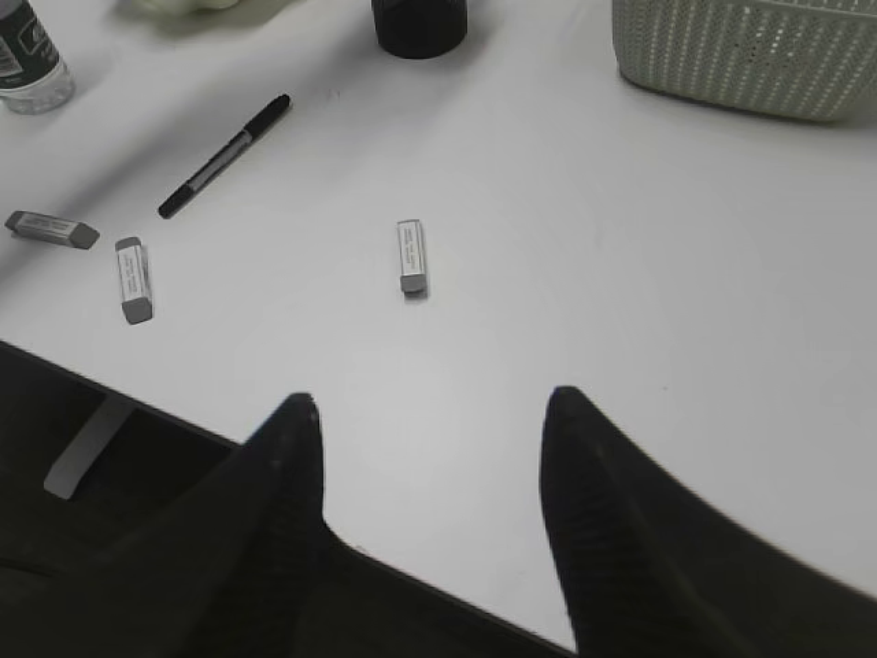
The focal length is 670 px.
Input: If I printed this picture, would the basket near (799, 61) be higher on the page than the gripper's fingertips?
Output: Yes.
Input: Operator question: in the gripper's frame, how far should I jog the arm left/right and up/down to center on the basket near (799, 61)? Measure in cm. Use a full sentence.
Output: To line the gripper up with the basket near (799, 61) in its own frame, it should move 22.9 cm to the right and 3.7 cm up.
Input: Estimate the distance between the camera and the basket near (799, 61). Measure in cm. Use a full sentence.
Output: By my estimate, the basket near (799, 61) is 41.4 cm from the camera.
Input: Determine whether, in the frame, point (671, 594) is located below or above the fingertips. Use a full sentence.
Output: In the frame, point (671, 594) is below the fingertips.
